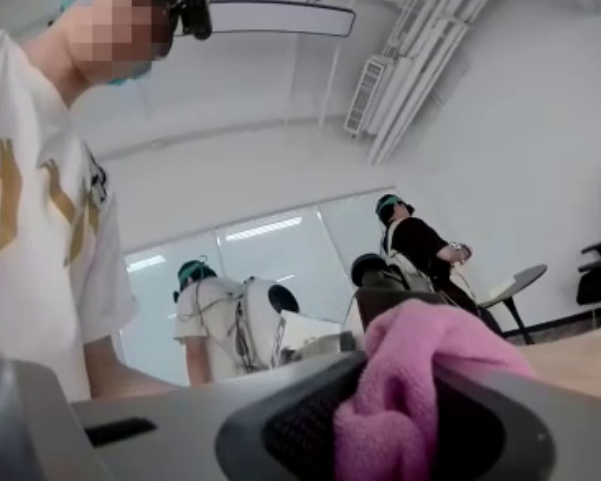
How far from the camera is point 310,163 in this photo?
2.967 metres

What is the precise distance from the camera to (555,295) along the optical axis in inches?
53.13

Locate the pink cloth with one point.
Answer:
(399, 402)

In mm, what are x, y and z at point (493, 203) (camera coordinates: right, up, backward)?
(1770, 351, -1830)

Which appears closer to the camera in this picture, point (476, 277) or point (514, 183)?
point (514, 183)

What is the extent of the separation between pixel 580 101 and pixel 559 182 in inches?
25.83

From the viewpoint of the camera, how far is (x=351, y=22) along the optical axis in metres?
1.422

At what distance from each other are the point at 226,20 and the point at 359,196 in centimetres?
215.5

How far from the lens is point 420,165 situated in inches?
106.12

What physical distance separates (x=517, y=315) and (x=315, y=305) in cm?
176.6

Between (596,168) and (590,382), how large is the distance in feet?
6.069

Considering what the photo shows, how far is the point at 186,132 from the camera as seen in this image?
109.17 inches

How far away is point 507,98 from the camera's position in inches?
55.47

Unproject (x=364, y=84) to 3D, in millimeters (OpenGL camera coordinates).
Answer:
(531, 1512, -2107)

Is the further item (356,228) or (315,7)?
(356,228)

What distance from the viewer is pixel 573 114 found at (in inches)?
36.25

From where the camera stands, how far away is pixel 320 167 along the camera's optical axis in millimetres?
2960

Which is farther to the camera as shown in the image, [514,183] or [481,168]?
[481,168]
